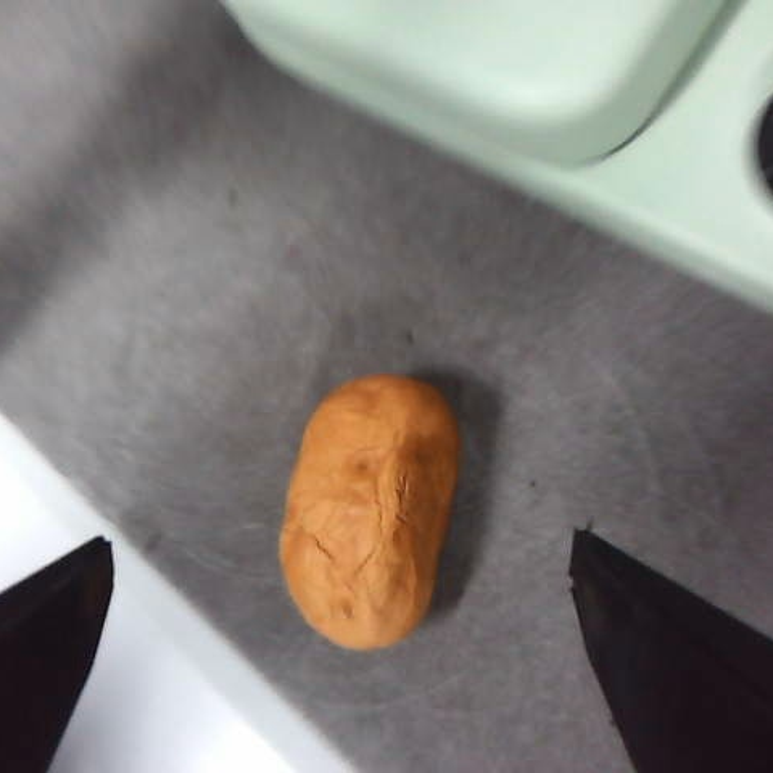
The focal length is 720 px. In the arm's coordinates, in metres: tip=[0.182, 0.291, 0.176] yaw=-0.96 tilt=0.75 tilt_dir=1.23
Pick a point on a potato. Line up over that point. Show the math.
Potato: at (371, 508)
Spot straight below the gripper: (543, 556)
Gap right in the picture ≈ -0.041 m
Gap up in the picture ≈ 0.014 m
Picture right, in the arm's axes = (cos(yaw), sin(yaw)) = (cos(-0.96), sin(-0.96)) = (0.574, -0.819)
Picture up, in the arm's axes = (-sin(yaw), cos(yaw)) = (0.819, 0.574)
Move = gap right * picture right + gap up * picture up = -0.041 * (0.574, -0.819) + 0.014 * (0.819, 0.574) = (-0.012, 0.042) m
New position = tip + move = (0.182, 0.291) + (-0.012, 0.042) = (0.170, 0.333) m
Distance to move = sqrt((-0.012)^2 + 0.042^2) = 0.044 m
Already lined up (within 0.02 m)? 0.044 >= 0.02, so no
